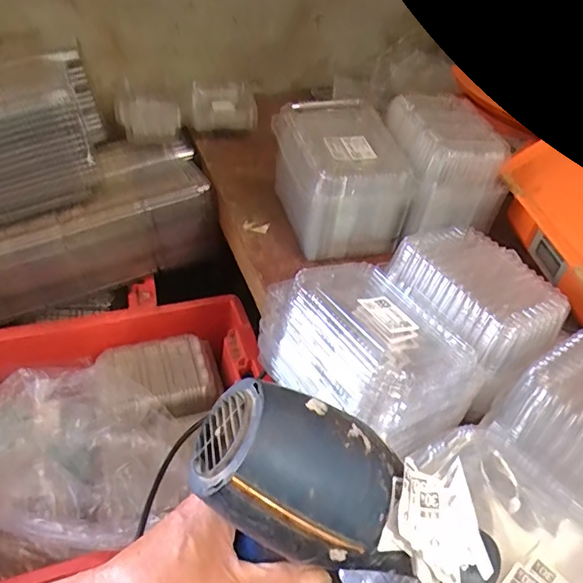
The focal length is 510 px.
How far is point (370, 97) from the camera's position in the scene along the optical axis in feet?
4.603

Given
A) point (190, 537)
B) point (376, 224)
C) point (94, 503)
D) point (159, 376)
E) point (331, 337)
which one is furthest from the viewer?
point (159, 376)

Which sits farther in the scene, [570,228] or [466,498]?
[570,228]

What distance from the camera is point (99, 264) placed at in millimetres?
1148

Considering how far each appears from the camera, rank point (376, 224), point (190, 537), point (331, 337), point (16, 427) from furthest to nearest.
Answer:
point (16, 427)
point (376, 224)
point (331, 337)
point (190, 537)

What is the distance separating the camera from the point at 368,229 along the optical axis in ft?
2.716

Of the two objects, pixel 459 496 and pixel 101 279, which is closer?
pixel 459 496

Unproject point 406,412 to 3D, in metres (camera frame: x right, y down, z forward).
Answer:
(0.109, 0.115, 0.485)

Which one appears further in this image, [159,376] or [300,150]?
[159,376]

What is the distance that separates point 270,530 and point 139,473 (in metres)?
0.588

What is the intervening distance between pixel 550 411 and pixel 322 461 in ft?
0.958

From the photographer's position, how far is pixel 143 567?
286 mm

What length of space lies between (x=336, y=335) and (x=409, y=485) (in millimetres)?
228

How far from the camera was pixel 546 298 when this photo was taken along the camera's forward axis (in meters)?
0.606

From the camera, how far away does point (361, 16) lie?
1408 millimetres

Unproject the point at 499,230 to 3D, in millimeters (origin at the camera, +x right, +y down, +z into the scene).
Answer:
(364, -107, 892)

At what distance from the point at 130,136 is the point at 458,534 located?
1.285 meters

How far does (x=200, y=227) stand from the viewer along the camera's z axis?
3.877ft

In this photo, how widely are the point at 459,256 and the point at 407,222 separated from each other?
210 mm

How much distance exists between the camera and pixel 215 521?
0.993ft

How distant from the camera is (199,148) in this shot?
3.976 ft

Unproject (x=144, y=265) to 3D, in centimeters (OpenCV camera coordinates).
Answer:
(-33.9, -6.0, 117.9)

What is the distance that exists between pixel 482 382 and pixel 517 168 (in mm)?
492
